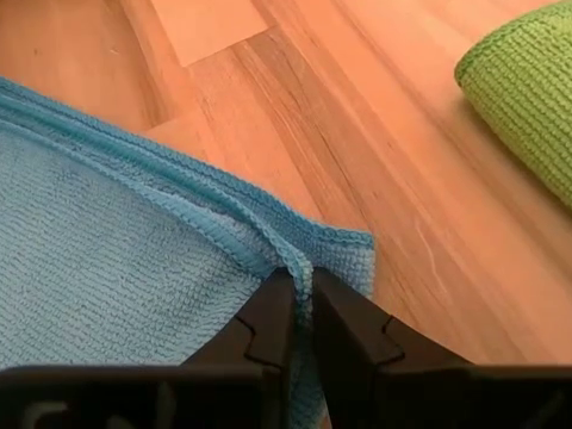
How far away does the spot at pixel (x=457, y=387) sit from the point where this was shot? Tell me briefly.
The spot at pixel (x=457, y=387) is at a depth of 4.1cm.
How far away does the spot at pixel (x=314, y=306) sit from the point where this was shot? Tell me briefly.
The spot at pixel (x=314, y=306) is at a depth of 9.9cm.
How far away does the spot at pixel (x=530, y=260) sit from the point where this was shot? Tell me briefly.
The spot at pixel (x=530, y=260) is at a depth of 11.4cm.
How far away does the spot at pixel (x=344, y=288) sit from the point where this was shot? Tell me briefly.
The spot at pixel (x=344, y=288) is at a depth of 9.1cm.
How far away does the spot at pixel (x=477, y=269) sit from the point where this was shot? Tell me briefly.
The spot at pixel (x=477, y=269) is at a depth of 11.5cm.
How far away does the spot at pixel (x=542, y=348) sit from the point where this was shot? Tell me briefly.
The spot at pixel (x=542, y=348) is at a depth of 10.3cm.
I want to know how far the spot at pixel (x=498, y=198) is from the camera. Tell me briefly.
The depth of the spot at pixel (x=498, y=198) is 12.4cm.
